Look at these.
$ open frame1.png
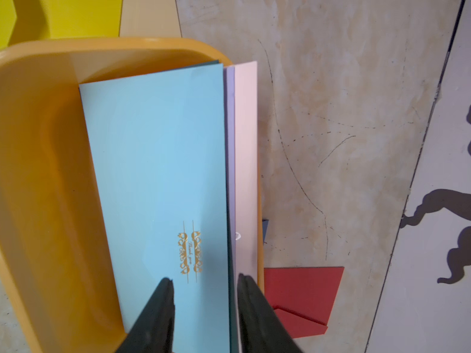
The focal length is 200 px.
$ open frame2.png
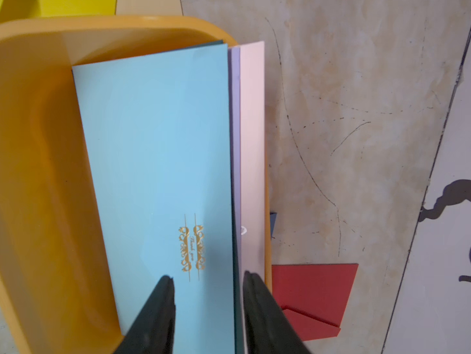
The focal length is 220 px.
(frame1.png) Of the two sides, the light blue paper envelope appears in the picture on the left.
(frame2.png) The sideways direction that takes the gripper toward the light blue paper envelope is left.
